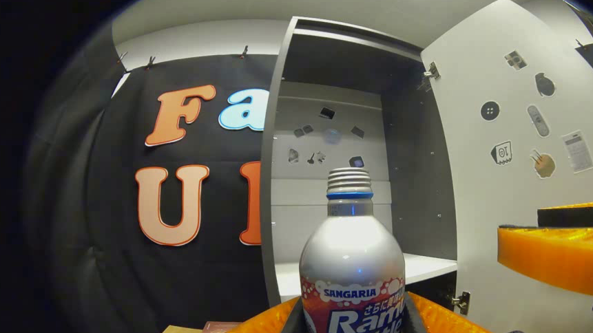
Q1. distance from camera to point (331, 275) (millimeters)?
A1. 89 millimeters

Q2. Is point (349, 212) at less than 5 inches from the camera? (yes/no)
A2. yes

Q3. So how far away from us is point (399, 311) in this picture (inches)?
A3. 3.4 inches

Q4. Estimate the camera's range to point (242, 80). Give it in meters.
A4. 0.901 meters

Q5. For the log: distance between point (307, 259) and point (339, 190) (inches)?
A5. 1.7 inches

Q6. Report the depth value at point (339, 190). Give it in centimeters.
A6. 11.3 centimeters

